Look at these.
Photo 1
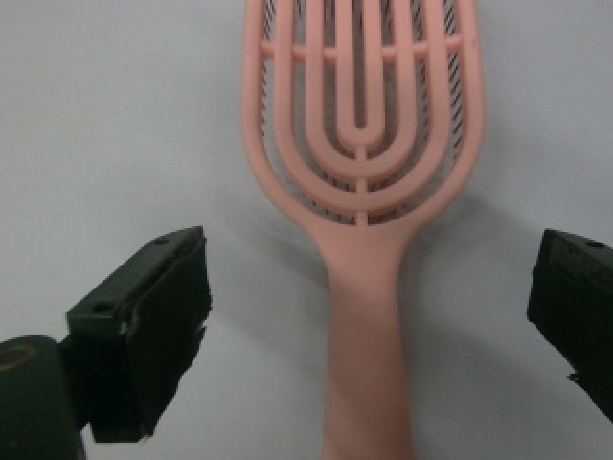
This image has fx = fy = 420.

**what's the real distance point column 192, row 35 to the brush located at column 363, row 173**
approximately 103 millimeters

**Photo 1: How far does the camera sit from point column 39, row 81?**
approximately 177 millimeters

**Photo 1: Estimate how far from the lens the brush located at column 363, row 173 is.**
approximately 126 millimeters

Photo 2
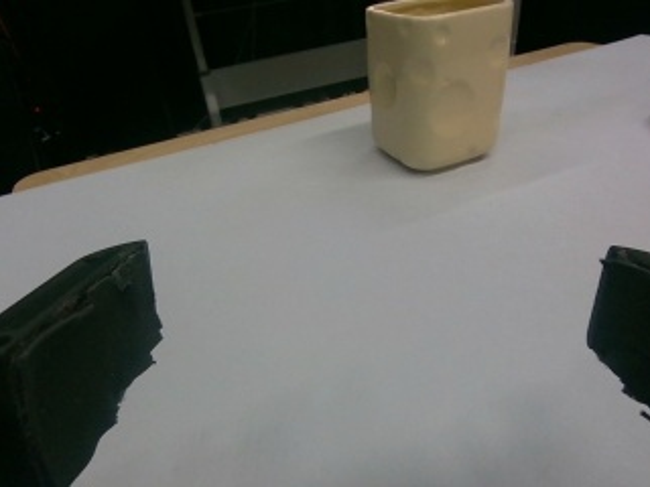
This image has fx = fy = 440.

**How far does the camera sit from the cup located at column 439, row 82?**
approximately 293 millimeters

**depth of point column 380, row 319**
approximately 222 millimeters

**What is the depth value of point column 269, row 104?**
approximately 1800 millimeters

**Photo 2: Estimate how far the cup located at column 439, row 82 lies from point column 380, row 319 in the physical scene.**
approximately 169 millimeters

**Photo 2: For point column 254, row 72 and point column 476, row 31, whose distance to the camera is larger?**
point column 254, row 72

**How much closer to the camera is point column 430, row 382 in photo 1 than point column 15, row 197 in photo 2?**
246 millimeters

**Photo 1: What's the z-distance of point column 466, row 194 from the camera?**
approximately 151 millimeters

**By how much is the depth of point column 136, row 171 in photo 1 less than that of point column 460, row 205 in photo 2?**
134 millimeters

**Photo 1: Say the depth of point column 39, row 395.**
approximately 55 millimeters

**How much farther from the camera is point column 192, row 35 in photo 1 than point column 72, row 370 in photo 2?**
110 millimeters

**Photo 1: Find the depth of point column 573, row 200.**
approximately 147 millimeters

